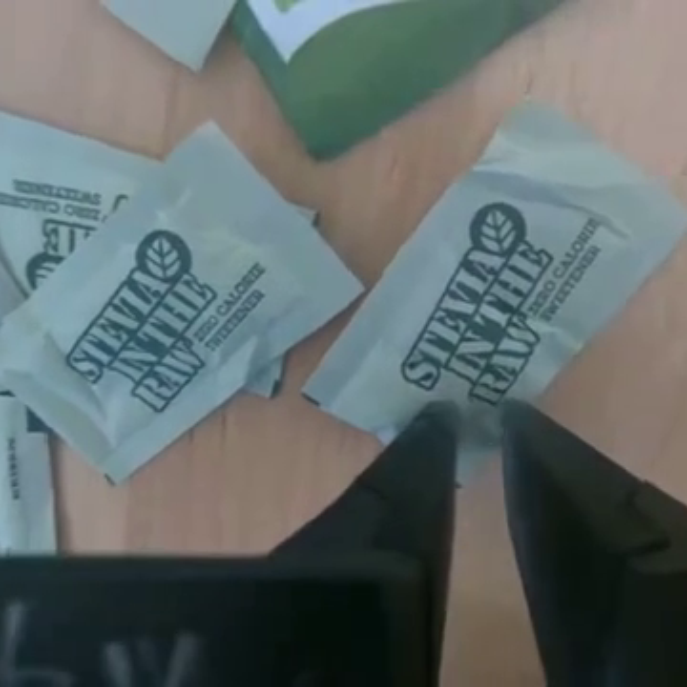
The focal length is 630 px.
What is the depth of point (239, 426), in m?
0.113
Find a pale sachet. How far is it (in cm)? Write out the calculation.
Position in the image: (207, 279)
Edge pixels: (93, 236), (238, 388)
Size in pixels = √((238 − 93)² + (388 − 236)²) = 210 px
Actual size ≈ 3.5 cm
Distance from the camera = focal length × actual size ÷ size in pixels = 630 × 3.5 ÷ 210 = 10.5 cm
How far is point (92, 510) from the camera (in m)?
0.119
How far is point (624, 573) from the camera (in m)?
0.060
